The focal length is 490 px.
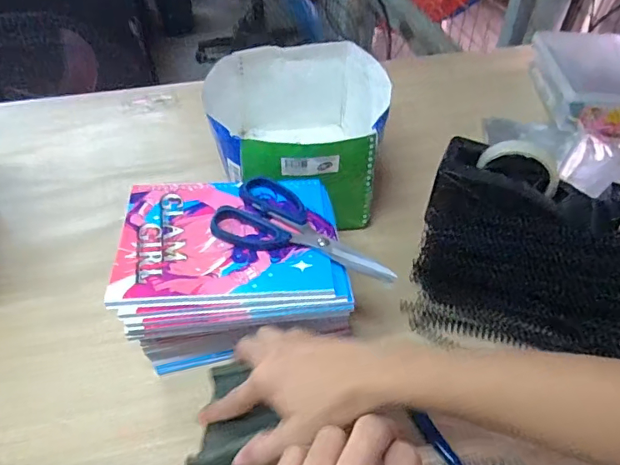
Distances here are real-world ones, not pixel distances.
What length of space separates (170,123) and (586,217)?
603 millimetres

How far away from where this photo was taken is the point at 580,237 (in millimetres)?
538

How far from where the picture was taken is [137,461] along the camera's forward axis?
425mm

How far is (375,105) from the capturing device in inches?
25.75

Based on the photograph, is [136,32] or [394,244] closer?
[394,244]

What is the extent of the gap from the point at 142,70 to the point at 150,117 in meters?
1.614

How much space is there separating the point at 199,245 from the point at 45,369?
0.205m

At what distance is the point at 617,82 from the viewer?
35.31 inches

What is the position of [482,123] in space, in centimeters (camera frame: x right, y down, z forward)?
(28.2, -17.9, 81.5)

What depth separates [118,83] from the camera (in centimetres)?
221.5

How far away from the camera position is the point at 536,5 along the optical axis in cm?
104.2

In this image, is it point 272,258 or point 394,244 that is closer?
point 272,258

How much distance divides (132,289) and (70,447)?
153 mm

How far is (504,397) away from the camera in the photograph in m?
0.321

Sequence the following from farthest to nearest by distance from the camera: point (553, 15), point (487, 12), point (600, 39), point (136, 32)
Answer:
1. point (136, 32)
2. point (487, 12)
3. point (553, 15)
4. point (600, 39)

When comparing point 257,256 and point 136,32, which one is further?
point 136,32

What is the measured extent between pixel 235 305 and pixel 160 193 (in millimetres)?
163

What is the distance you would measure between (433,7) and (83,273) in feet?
4.533

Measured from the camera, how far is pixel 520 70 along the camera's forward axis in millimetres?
978

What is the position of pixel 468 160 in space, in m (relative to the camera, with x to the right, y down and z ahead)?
(0.189, -0.086, 0.593)

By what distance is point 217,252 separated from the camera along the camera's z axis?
1.493ft

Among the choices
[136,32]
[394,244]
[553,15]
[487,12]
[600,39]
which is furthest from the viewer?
[136,32]

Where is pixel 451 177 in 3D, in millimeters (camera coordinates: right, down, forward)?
(166, -65, 585)
